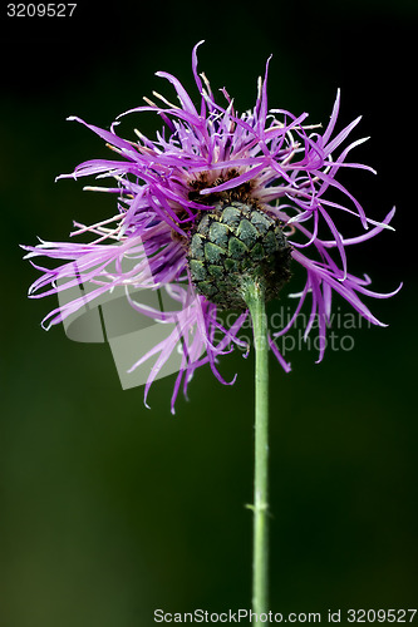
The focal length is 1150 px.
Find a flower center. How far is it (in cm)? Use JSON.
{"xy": [237, 253], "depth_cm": 15.6}
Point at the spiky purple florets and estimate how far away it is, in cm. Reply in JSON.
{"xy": [197, 188], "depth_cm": 16.3}
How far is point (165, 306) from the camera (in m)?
0.186
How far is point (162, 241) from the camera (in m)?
0.167
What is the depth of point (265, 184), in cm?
16.6
